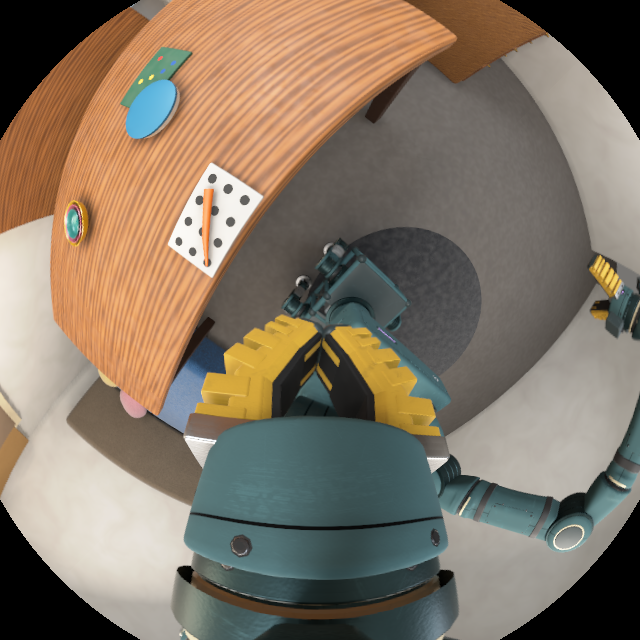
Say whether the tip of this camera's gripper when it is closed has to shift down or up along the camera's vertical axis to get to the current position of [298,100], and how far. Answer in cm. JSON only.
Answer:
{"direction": "up", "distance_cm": 45.4}

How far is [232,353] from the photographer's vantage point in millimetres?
79

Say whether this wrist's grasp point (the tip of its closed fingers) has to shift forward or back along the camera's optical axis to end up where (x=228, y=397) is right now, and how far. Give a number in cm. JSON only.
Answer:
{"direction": "back", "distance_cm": 5.3}

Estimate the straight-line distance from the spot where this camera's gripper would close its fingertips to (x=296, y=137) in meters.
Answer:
0.432

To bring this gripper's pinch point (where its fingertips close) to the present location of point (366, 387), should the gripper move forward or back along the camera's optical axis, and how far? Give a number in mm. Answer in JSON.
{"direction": "back", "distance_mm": 36}

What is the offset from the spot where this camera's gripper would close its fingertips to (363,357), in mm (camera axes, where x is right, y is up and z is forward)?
(19, 3, -24)

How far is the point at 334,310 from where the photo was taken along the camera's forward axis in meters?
0.824

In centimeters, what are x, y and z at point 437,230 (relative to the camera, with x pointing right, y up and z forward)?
(70.8, 53.9, 112.8)

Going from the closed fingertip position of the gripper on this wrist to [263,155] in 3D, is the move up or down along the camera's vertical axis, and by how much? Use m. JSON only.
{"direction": "up", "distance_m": 0.345}

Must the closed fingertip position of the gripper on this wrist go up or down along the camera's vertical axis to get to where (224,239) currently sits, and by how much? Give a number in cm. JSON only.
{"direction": "up", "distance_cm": 19.1}

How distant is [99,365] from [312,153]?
1216 mm

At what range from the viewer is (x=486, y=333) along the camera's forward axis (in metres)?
1.479

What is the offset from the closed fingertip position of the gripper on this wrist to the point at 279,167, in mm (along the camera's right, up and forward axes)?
(-79, 319, 242)

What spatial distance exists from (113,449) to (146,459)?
0.337 m

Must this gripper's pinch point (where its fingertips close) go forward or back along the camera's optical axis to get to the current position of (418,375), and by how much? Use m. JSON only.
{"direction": "forward", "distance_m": 0.318}

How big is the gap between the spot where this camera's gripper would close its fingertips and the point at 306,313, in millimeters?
807

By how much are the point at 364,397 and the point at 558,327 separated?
3003mm

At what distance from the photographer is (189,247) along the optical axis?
426 mm

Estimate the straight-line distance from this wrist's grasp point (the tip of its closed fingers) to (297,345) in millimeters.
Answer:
25

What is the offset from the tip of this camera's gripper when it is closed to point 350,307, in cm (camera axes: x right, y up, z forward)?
(6.1, 4.4, 31.9)
